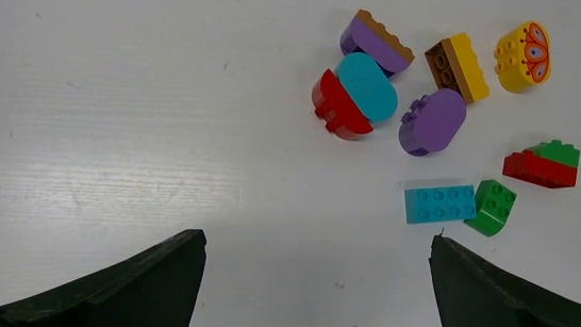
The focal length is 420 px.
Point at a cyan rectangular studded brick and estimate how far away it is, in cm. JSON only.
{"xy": [428, 203], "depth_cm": 37.7}
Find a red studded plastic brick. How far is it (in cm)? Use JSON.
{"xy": [525, 166], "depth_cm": 39.7}
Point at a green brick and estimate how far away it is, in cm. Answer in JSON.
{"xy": [496, 198], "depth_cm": 39.8}
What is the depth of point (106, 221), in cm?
31.7
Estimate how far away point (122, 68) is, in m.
0.33
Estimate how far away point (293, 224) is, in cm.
35.9
